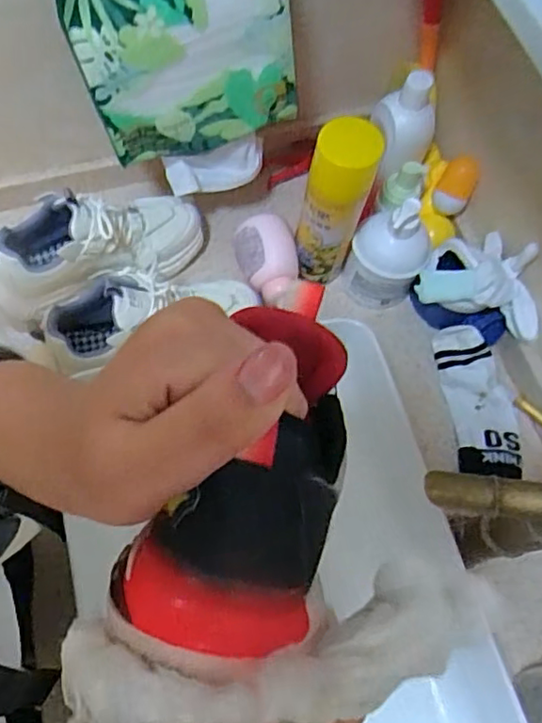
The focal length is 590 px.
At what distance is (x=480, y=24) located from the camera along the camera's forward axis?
634 mm

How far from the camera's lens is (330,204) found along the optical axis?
1.958 feet

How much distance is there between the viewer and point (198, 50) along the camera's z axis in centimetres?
52.7

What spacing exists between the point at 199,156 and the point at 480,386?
15.95 inches

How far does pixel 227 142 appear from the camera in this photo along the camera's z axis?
633mm

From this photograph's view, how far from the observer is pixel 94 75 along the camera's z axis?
1.722 feet

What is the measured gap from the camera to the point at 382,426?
0.639 m

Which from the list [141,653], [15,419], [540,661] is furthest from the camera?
[540,661]

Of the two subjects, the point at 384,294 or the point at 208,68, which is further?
the point at 384,294

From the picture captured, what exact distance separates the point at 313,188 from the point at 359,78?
0.212m

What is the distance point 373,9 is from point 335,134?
0.645ft

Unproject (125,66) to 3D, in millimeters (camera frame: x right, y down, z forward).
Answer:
(-134, -270, 521)

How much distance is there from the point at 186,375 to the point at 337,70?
0.634m

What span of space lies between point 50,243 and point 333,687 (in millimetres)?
637

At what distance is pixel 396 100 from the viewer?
651 millimetres

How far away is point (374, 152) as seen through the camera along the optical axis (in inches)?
21.66

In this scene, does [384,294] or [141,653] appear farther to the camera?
[384,294]

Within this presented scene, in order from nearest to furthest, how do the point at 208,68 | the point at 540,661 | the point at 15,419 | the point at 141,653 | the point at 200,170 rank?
the point at 141,653 → the point at 15,419 → the point at 208,68 → the point at 540,661 → the point at 200,170

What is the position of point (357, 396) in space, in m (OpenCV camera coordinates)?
(0.087, 0.036, 0.635)

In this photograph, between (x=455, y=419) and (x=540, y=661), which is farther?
(x=455, y=419)

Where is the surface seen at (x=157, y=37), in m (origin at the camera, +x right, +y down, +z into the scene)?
(-0.101, -0.287, 0.506)

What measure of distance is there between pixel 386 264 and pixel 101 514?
0.514 meters

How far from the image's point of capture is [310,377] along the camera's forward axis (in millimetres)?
245
